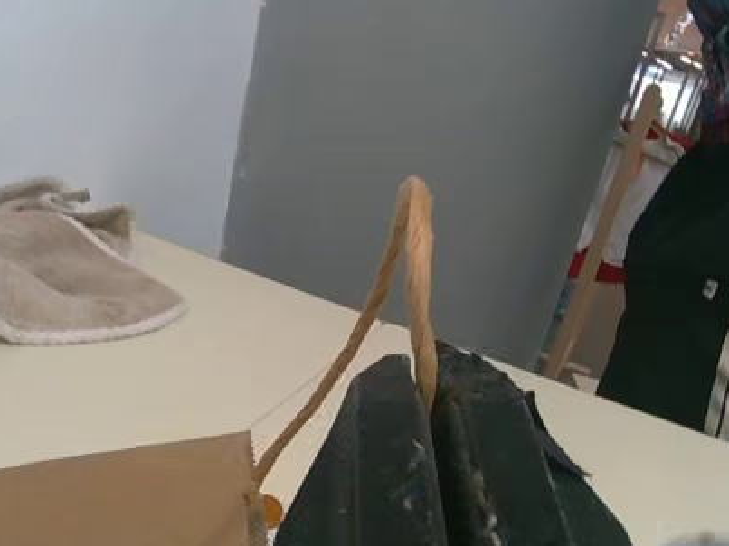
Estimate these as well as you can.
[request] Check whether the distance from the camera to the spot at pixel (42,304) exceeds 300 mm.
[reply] Yes.
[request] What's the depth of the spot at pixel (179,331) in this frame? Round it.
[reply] 61 cm.
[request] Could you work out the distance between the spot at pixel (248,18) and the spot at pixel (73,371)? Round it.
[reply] 73 cm.
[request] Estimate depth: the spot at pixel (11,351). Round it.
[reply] 52 cm.
